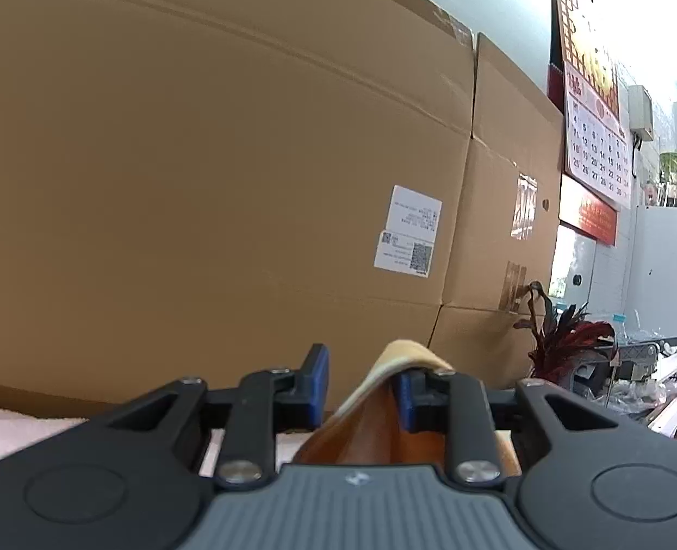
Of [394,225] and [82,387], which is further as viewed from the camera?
[394,225]

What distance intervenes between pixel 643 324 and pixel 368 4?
1.026m

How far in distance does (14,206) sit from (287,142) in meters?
0.255

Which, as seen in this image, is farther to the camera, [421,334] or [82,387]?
[421,334]

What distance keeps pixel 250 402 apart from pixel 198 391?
0.046 feet

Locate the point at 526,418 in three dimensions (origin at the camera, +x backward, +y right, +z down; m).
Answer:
(-0.081, 0.042, 0.033)

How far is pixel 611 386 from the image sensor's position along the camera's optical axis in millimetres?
493

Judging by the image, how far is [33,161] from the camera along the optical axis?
0.836ft

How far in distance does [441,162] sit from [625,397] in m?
0.448

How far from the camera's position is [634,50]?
928 millimetres

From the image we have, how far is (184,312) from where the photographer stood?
0.344 m

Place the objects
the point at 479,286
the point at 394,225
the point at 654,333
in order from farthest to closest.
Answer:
the point at 654,333 → the point at 479,286 → the point at 394,225

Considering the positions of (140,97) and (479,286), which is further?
(479,286)

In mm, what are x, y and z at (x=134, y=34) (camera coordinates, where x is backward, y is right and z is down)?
(-276, -180, -205)

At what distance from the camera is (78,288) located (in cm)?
29.4

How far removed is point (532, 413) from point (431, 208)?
1.319 feet

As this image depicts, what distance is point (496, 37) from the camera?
0.572m

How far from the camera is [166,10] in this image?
0.286 meters

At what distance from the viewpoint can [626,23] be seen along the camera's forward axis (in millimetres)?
894

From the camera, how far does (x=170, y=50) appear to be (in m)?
0.296

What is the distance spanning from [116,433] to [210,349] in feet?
1.007

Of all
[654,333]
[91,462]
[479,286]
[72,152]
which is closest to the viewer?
[91,462]

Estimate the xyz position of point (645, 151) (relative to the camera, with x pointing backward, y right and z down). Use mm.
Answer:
(-934, 922, -365)
